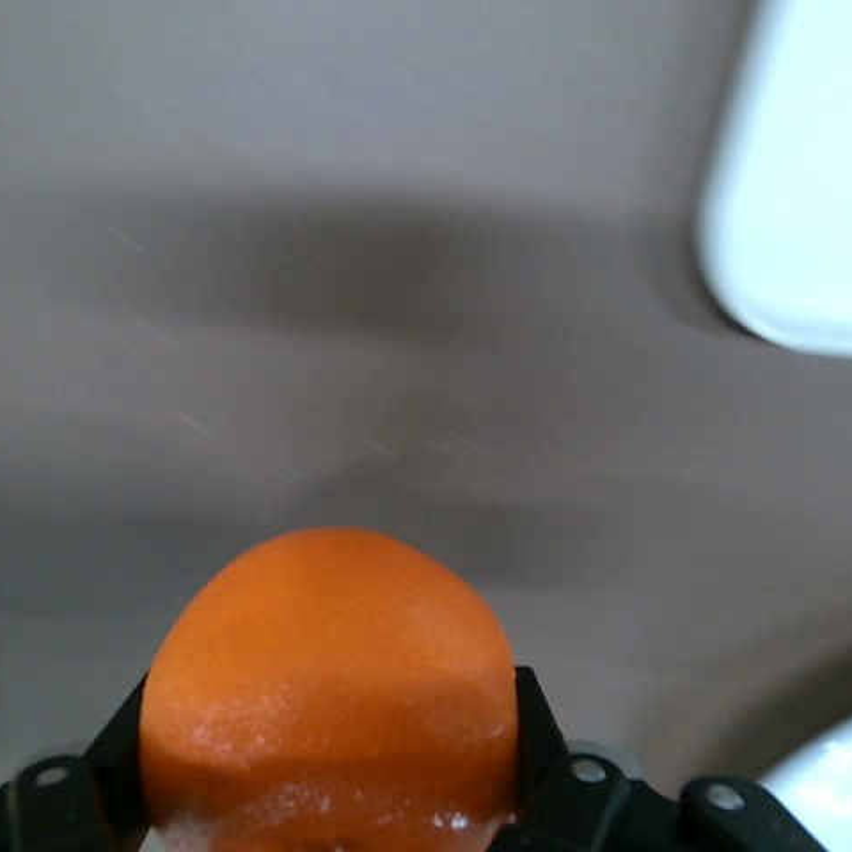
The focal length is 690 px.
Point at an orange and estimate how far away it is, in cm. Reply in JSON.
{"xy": [329, 705], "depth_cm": 11.2}
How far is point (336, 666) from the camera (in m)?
0.115
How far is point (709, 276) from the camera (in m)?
0.189
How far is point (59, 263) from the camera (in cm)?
18.3
